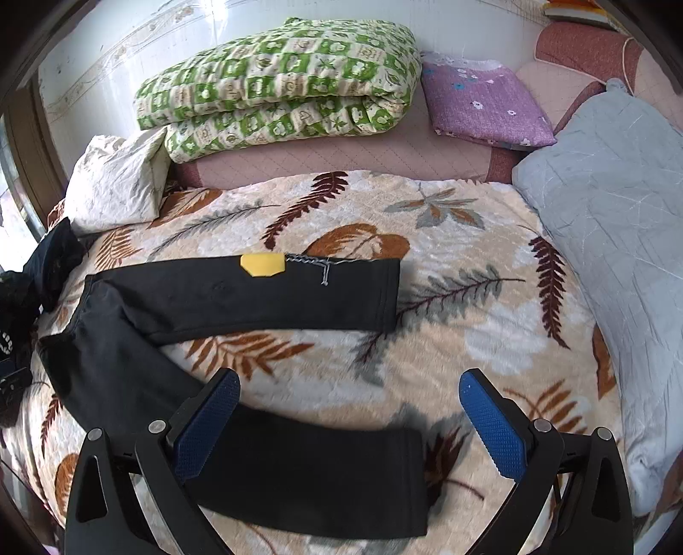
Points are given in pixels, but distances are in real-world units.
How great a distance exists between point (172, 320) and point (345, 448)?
253mm

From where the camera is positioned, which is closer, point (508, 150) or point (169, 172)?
point (508, 150)

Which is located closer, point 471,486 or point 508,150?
point 471,486

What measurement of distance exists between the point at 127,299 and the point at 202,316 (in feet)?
0.499

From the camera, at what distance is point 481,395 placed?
0.087m

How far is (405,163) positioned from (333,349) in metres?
0.392

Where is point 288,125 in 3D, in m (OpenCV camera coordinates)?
(-0.100, -0.280, 0.365)

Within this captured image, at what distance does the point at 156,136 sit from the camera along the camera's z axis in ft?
1.360

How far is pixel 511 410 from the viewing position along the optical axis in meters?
0.072

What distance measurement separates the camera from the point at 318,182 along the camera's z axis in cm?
46.1

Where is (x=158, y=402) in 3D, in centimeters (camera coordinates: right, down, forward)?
(-19.9, 11.4, 20.3)

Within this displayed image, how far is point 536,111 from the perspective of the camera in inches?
13.25

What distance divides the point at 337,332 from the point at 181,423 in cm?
21.0

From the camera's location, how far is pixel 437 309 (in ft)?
0.914

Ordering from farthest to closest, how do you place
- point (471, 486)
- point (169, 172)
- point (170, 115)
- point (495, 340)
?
1. point (169, 172)
2. point (170, 115)
3. point (495, 340)
4. point (471, 486)

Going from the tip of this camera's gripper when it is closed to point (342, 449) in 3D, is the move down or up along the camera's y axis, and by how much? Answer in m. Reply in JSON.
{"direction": "down", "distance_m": 0.090}

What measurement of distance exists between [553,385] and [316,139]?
1.743 feet

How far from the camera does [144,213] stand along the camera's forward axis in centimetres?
40.9

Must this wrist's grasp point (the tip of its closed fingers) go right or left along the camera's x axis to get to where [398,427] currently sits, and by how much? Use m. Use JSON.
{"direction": "right", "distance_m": 0.042}

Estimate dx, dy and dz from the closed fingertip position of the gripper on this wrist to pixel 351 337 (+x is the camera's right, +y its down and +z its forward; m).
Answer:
(0.002, 0.009, 0.138)

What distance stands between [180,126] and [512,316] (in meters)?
0.643

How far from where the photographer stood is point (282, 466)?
17.7 centimetres

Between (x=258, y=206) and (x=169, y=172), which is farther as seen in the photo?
(x=169, y=172)

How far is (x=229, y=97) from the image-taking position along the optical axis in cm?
28.8

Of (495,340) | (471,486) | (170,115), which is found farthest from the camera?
(170,115)

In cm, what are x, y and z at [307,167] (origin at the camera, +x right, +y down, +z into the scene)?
(-8.0, -24.8, 47.6)

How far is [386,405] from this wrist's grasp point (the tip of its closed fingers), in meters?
0.112
